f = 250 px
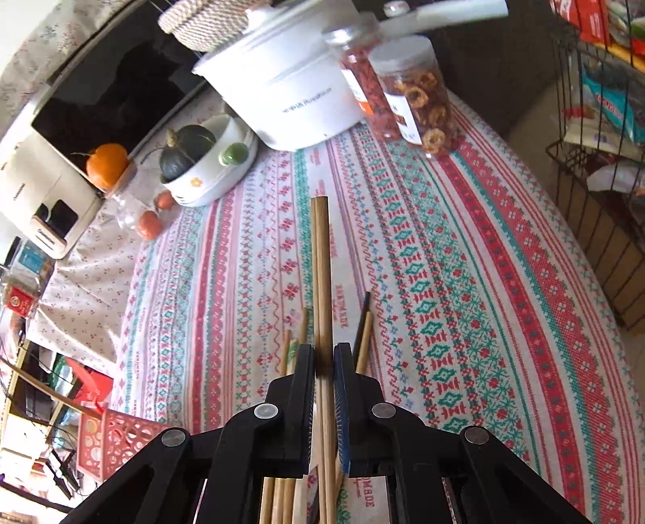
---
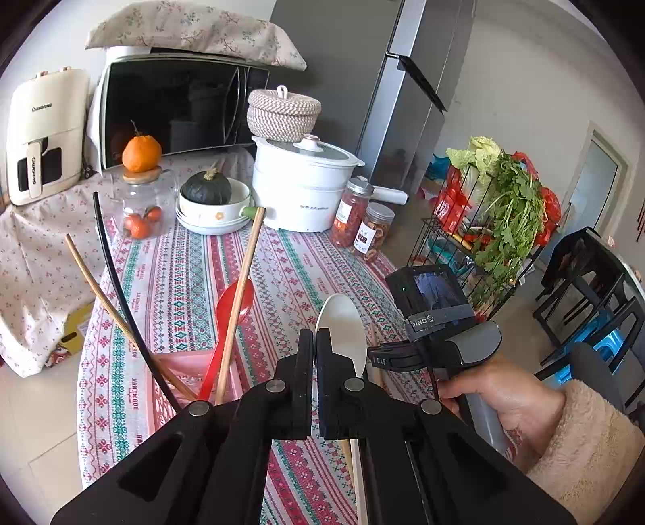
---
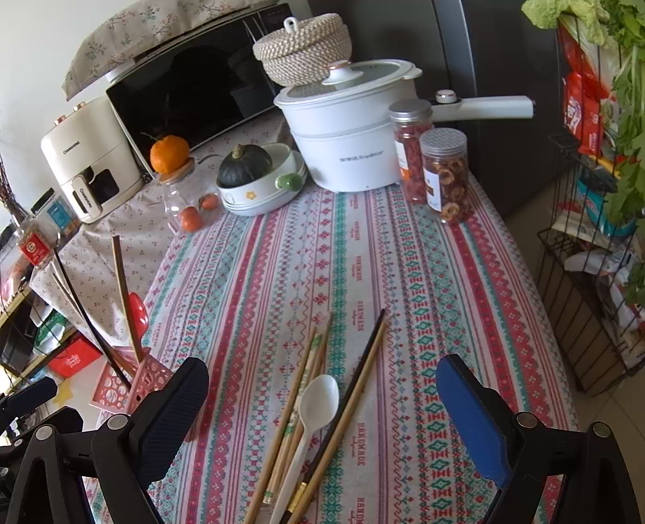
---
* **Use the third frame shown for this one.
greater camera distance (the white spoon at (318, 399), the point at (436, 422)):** The white spoon at (318, 399).
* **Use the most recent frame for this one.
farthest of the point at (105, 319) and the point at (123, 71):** The point at (105, 319).
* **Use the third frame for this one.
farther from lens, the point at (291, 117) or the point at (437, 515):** The point at (291, 117).
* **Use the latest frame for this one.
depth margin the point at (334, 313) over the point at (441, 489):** 16.9 centimeters.
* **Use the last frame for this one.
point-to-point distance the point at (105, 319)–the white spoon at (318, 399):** 76.3 centimeters.
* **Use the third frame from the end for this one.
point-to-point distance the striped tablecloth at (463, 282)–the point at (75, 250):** 80.8 centimeters.
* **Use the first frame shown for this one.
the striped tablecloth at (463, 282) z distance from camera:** 21.2 centimeters.
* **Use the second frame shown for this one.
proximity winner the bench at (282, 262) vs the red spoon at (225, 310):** The red spoon.
